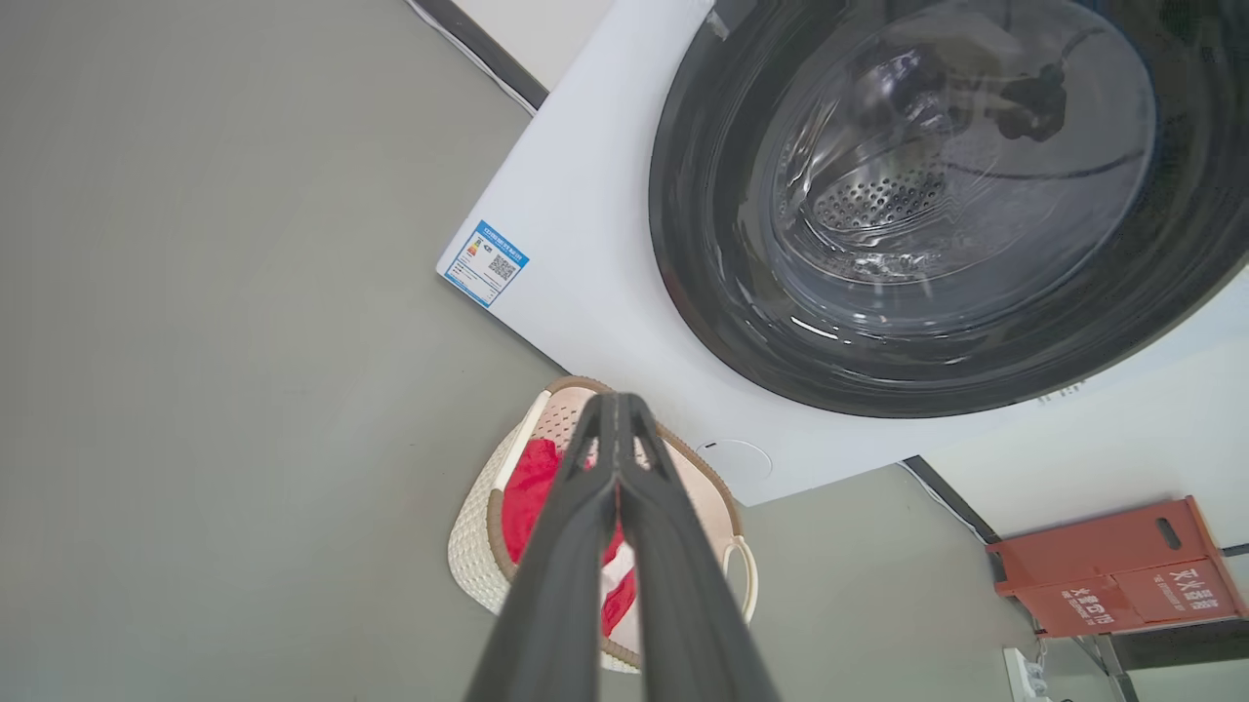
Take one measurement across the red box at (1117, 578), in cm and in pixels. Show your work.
Physical size ≈ 36.1 cm
Opposite edges: (1102, 516), (1130, 631)
Apparent size = √((1130 − 1102)² + (631 − 516)²) = 118 px
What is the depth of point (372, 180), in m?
0.67
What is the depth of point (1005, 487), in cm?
144.7
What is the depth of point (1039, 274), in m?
0.46
